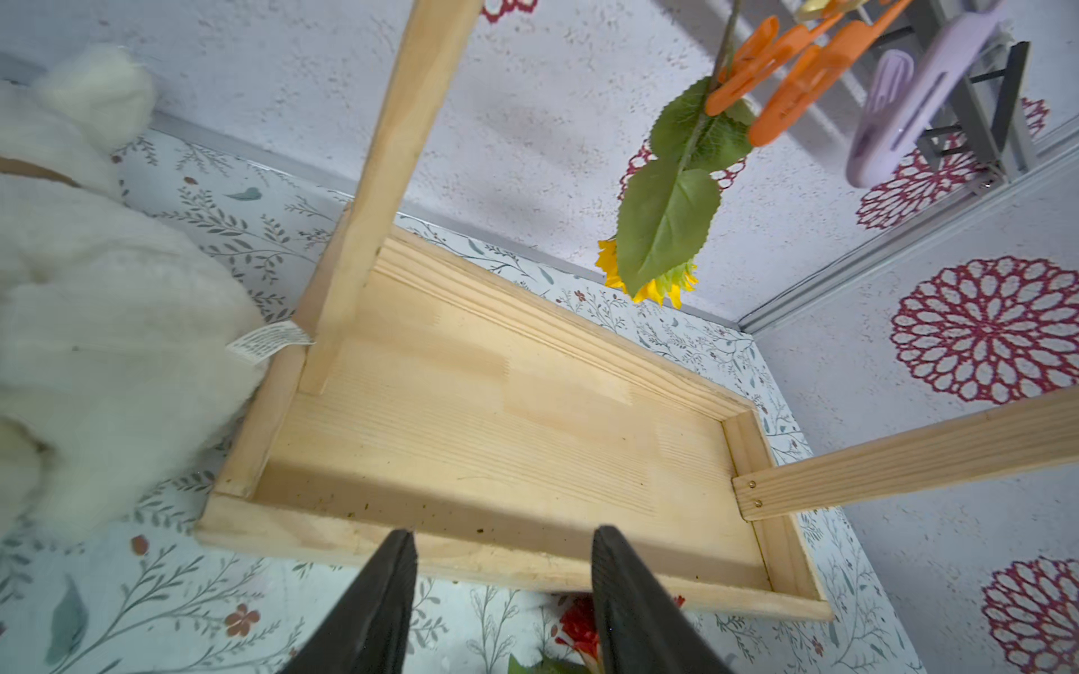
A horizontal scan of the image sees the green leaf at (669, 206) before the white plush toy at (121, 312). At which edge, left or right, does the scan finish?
left

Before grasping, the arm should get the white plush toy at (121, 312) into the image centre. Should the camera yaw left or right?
left

